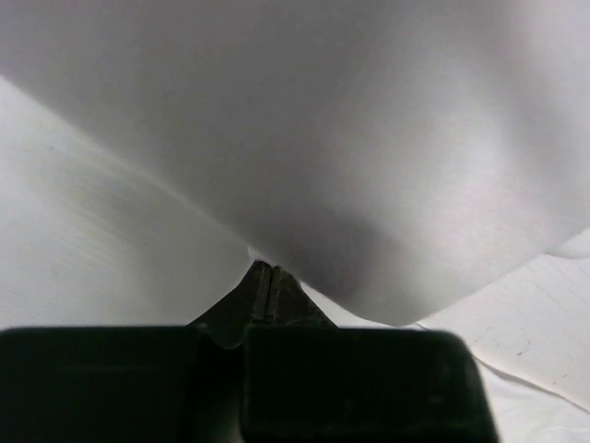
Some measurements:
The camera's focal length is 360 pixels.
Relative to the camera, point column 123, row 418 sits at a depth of 3.0 cm.
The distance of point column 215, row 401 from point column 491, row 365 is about 19.9 cm.
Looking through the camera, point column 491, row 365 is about 19.8 cm away.
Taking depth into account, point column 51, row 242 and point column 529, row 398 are 26.9 cm apart.
